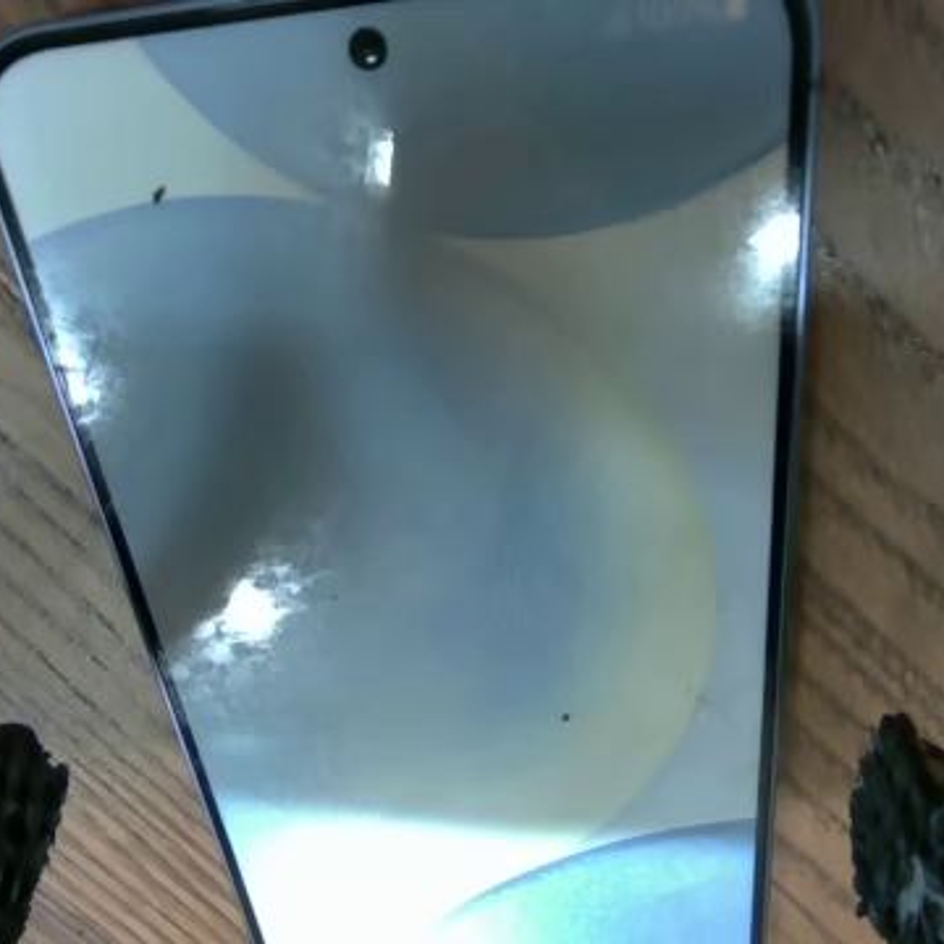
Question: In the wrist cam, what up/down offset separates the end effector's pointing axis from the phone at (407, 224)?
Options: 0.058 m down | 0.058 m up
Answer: 0.058 m up

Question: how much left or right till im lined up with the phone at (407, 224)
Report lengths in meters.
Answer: 0.004 m to the left

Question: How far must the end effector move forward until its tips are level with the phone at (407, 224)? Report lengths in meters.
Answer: 0.008 m

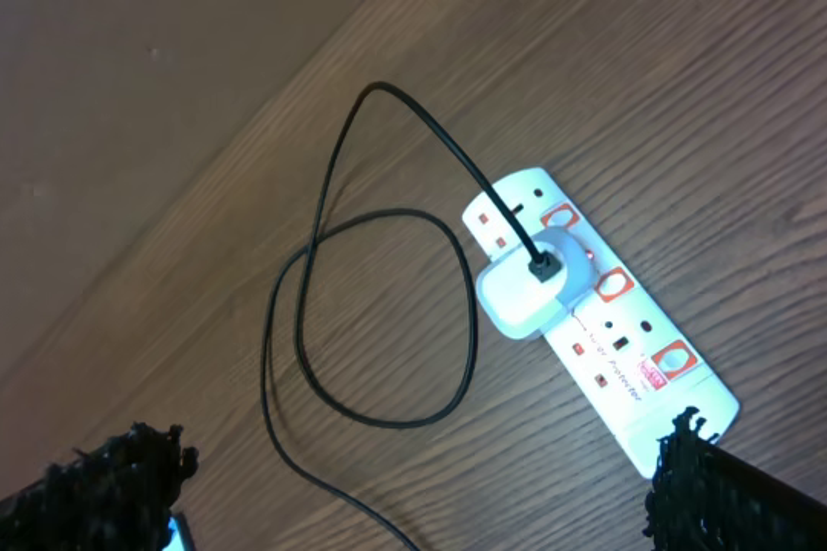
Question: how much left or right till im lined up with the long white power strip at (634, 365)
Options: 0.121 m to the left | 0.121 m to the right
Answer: 0.121 m to the right

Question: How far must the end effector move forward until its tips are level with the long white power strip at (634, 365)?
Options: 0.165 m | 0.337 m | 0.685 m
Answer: 0.165 m

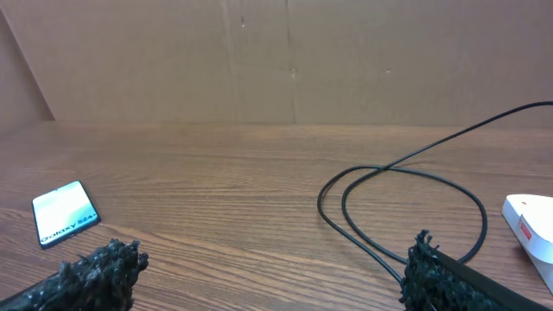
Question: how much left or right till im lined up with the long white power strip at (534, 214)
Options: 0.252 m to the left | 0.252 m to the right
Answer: 0.252 m to the right

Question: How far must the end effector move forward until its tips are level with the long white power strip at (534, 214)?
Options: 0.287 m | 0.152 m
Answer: 0.152 m

